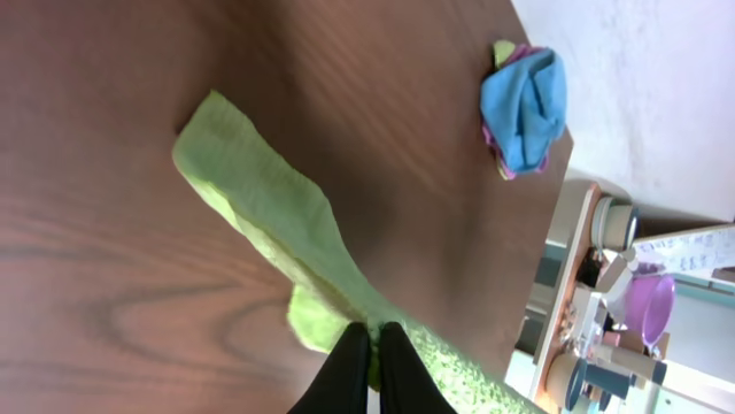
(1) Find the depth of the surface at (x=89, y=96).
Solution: 0.230 metres
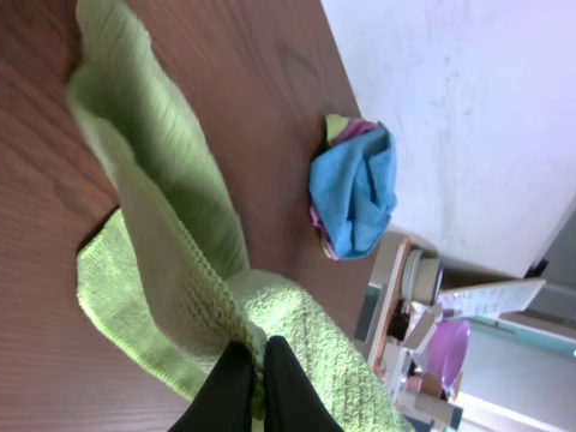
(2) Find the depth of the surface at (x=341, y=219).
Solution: 0.531 metres
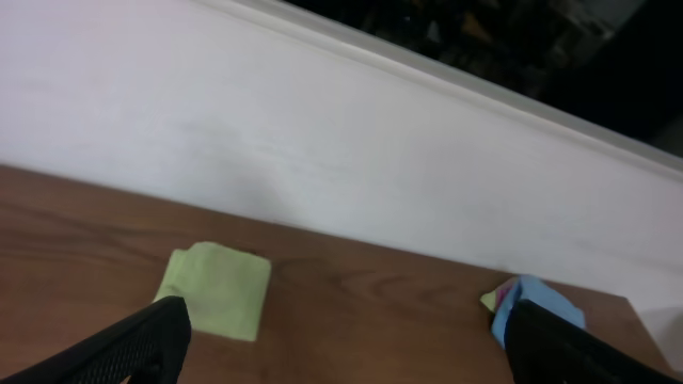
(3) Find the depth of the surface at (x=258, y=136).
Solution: 0.603 metres
